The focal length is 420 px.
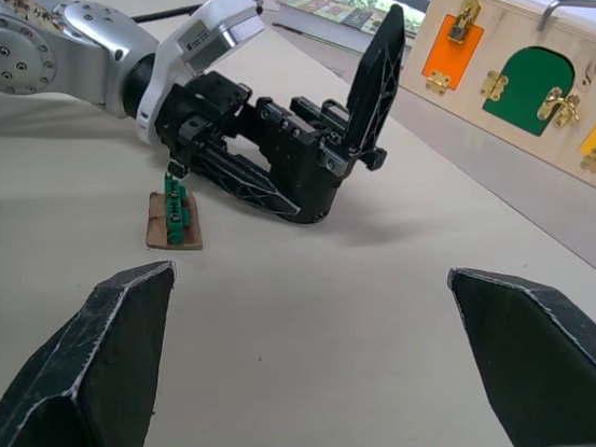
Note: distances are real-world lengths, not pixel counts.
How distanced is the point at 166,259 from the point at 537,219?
12.36 inches

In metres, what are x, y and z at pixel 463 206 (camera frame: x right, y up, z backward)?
(0.139, 0.014, -0.357)

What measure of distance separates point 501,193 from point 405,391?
0.857ft

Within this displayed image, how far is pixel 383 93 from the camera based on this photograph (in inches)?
9.03

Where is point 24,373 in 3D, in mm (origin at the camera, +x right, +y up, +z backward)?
(-39, -22, -59)

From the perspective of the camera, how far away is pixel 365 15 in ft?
2.31

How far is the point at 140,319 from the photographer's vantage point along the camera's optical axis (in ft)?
0.26

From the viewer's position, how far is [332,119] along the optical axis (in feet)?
0.85

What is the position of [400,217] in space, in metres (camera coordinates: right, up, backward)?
(0.077, 0.004, -0.322)

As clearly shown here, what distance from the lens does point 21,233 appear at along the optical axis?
8.61 inches

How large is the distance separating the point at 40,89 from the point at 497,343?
0.30 m

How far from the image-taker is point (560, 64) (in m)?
0.45

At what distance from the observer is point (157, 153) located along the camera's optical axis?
30.6cm

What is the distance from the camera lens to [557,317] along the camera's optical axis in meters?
0.07

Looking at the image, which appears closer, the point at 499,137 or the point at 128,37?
the point at 128,37

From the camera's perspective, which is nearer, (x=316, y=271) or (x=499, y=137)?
(x=316, y=271)

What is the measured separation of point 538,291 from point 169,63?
239mm

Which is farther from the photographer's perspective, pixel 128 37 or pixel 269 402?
pixel 128 37

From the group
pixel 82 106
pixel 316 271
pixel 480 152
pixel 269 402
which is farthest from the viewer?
pixel 480 152

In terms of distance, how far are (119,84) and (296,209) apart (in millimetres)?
144

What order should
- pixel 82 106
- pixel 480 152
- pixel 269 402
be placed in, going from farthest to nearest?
1. pixel 480 152
2. pixel 82 106
3. pixel 269 402

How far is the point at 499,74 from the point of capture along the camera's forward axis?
1.592ft

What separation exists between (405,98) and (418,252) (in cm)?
30.5
